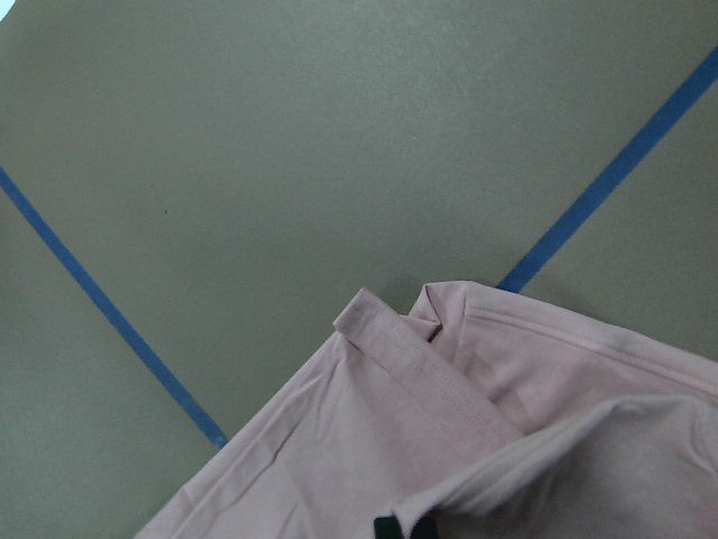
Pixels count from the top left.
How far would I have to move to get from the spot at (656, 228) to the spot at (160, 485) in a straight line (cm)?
30.4 centimetres.
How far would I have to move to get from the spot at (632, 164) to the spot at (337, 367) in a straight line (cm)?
17.8 centimetres.
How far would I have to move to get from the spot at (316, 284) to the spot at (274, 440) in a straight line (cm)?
9.0 centimetres.
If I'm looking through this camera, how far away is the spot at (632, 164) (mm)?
243 millimetres.
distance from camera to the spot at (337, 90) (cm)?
29.2 centimetres.
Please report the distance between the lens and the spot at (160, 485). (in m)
0.311 metres.
